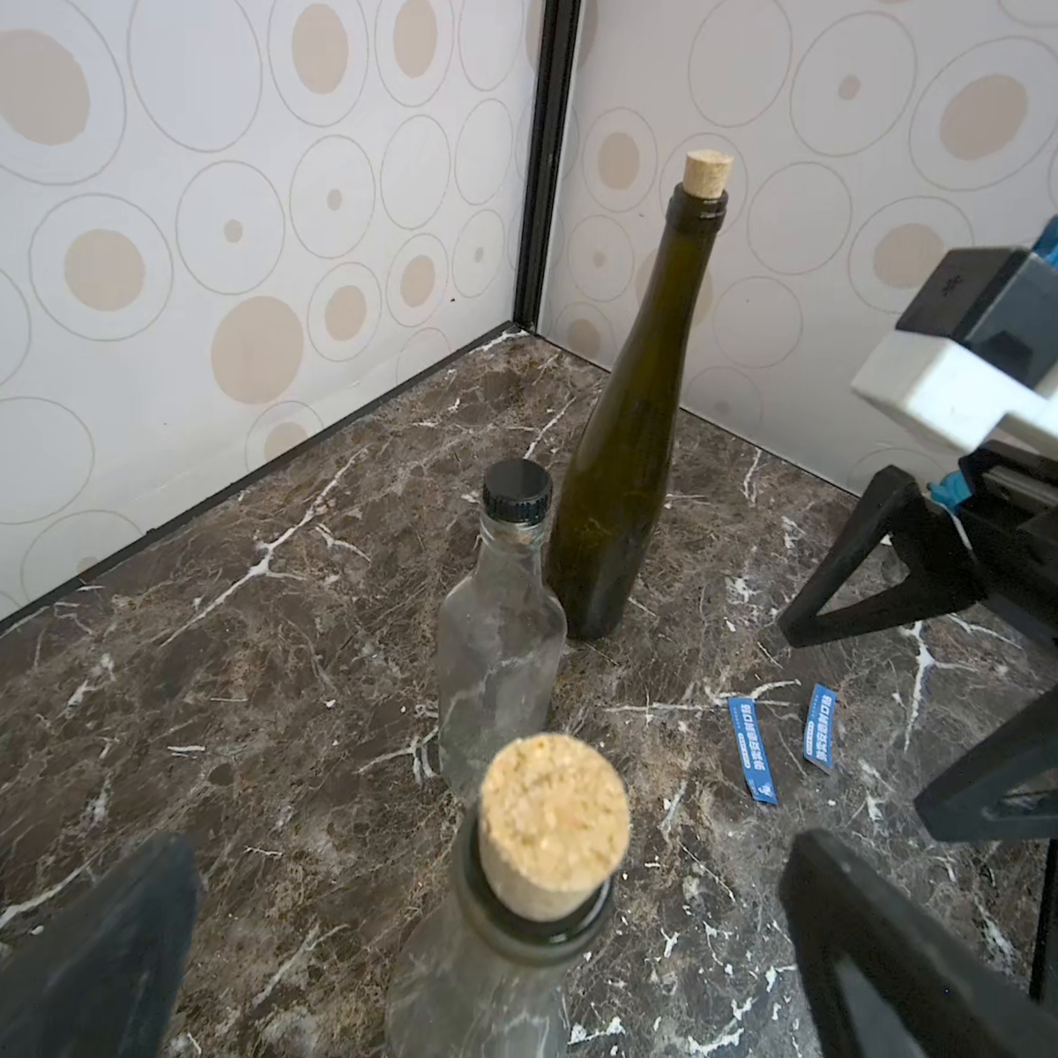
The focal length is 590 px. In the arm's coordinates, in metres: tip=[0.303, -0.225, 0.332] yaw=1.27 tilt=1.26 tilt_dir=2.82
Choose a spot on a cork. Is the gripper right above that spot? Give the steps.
Cork: at (551, 799)
Going straight down, the gripper lands at: (489, 861)
Error right in the image ≈ 0.009 m
Error up in the image ≈ 0.004 m
Image right, in the arm's axes = (cos(yaw), sin(yaw)) = (cos(1.27), sin(1.27)) = (0.296, 0.955)
Image up, in the arm's axes = (-sin(yaw), cos(yaw)) = (-0.955, 0.296)
Move = error right × image right + error up × image up = 0.009 × (0.296, 0.955) + 0.004 × (-0.955, 0.296) = (-0.001, 0.010) m
New position = tip + move = (0.303, -0.225) + (-0.001, 0.010) = (0.302, -0.215) m
Length of the move = √((-0.001)² + 0.010²) = 0.010 m
Lined up (within 0.02 m)? 0.010 < 0.02, so yes
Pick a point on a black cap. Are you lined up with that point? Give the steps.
Black cap: at (516, 482)
Going straight down, the gripper lands at: (489, 861)
Error right in the image ≈ 0.015 m
Error up in the image ≈ 0.149 m
Image right, in the arm's axes = (cos(yaw), sin(yaw)) = (cos(1.27), sin(1.27)) = (0.296, 0.955)
Image up, in the arm's axes = (-sin(yaw), cos(yaw)) = (-0.955, 0.296)
Move = error right × image right + error up × image up = 0.015 × (0.296, 0.955) + 0.149 × (-0.955, 0.296) = (-0.138, 0.058) m
New position = tip + move = (0.303, -0.225) + (-0.138, 0.058) = (0.165, -0.167) m
Length of the move = √((-0.138)² + 0.058²) = 0.150 m
Lined up (within 0.02 m)? 0.150 ≥ 0.02, so no
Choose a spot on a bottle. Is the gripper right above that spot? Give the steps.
Bottle: at (498, 619)
Going straight down, the gripper lands at: (489, 861)
Error right in the image ≈ 0.012 m
Error up in the image ≈ 0.137 m
Image right, in the arm's axes = (cos(yaw), sin(yaw)) = (cos(1.27), sin(1.27)) = (0.296, 0.955)
Image up, in the arm's axes = (-sin(yaw), cos(yaw)) = (-0.955, 0.296)
Move = error right × image right + error up × image up = 0.012 × (0.296, 0.955) + 0.137 × (-0.955, 0.296) = (-0.127, 0.052) m
New position = tip + move = (0.303, -0.225) + (-0.127, 0.052) = (0.176, -0.173) m
Length of the move = √((-0.127)² + 0.052²) = 0.137 m
Lined up (within 0.02 m)? 0.137 ≥ 0.02, so no
